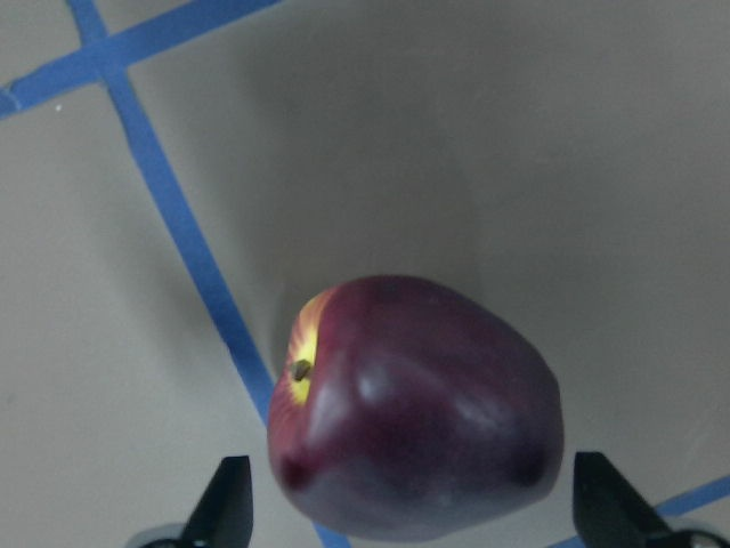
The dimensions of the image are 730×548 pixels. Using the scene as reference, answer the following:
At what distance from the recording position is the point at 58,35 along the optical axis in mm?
157

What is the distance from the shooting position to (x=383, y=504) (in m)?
0.14

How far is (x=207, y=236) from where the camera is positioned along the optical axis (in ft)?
0.57

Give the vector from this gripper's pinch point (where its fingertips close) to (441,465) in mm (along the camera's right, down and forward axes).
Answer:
(6, -10, -27)

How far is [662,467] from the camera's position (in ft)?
0.69

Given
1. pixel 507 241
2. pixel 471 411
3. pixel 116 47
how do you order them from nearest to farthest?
pixel 471 411, pixel 116 47, pixel 507 241

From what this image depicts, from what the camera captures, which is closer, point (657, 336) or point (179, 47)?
point (179, 47)

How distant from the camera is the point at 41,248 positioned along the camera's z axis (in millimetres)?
171

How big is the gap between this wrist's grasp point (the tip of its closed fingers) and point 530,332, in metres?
0.07

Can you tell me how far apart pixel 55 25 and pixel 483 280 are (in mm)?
156

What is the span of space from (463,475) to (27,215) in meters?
0.15

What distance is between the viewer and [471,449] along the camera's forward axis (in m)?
0.13

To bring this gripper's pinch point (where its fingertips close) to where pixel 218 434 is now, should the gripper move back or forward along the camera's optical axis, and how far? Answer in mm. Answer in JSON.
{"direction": "forward", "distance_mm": 30}

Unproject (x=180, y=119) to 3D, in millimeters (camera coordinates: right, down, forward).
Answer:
(-58, -49, 165)

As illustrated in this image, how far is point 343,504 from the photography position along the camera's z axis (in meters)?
0.14

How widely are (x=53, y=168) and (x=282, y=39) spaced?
82 millimetres

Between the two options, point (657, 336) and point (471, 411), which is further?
point (657, 336)

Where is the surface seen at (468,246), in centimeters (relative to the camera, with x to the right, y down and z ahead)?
(3.4, -1.0, 18.2)

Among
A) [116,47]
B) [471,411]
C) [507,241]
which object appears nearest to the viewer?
[471,411]

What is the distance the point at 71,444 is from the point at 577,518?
16.8 cm

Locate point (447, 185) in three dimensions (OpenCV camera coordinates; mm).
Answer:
(27, -30, 177)

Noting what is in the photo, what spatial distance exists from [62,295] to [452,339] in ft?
0.42

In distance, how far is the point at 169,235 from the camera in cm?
17.3

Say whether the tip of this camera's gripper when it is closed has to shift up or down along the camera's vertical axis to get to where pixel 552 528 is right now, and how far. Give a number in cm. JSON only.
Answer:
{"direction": "down", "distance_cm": 4.3}

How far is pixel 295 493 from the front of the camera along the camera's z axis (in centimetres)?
14.3

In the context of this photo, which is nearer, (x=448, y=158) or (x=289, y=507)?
(x=448, y=158)

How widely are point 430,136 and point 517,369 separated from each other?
0.08 meters
